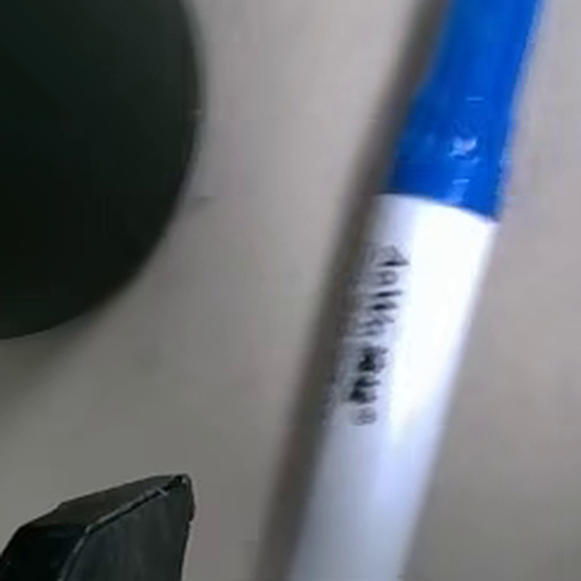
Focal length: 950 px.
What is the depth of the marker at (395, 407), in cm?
10.7
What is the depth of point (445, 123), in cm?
10.3
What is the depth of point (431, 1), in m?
0.110
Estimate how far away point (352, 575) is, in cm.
10.7
